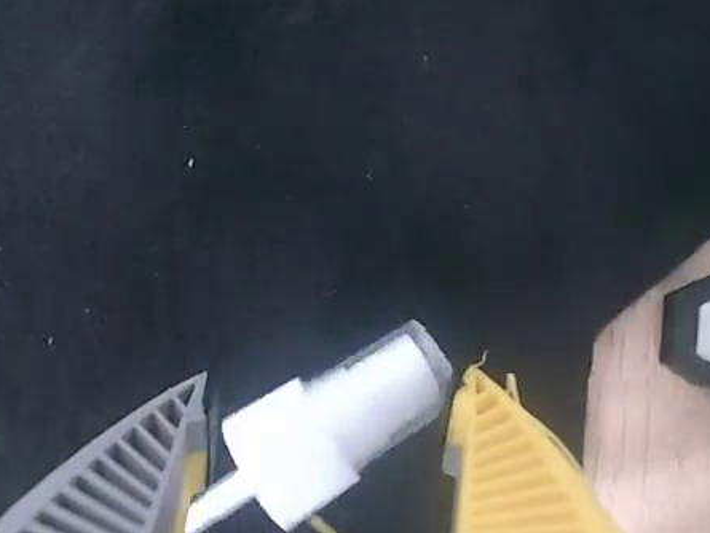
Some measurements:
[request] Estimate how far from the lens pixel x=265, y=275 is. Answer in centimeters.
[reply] 16.4
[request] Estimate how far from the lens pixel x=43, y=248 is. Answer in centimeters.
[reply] 17.0
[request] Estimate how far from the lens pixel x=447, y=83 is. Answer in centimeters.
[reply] 16.1
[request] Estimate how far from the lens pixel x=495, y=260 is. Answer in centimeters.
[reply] 15.8
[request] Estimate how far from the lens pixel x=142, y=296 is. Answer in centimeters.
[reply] 16.7
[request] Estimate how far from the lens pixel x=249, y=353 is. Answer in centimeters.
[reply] 16.1
